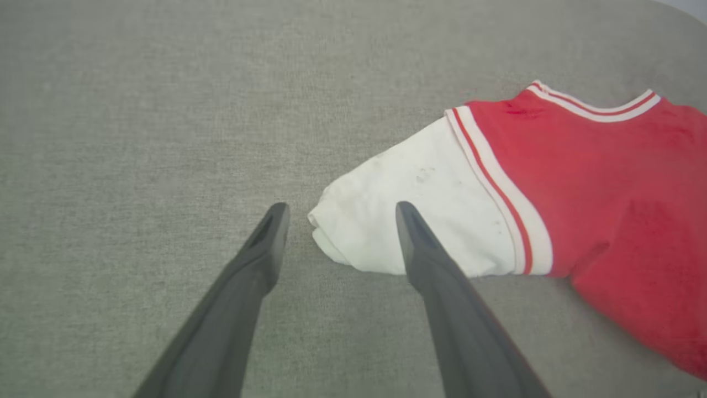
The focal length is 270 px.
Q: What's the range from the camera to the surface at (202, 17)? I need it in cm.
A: about 20.9cm
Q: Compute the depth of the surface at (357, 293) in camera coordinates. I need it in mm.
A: about 153mm
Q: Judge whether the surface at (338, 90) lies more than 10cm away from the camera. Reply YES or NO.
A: YES
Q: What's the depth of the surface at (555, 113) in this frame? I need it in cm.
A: about 20.6cm
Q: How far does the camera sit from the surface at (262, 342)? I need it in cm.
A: about 13.9cm
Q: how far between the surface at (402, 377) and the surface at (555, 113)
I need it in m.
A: about 0.218m
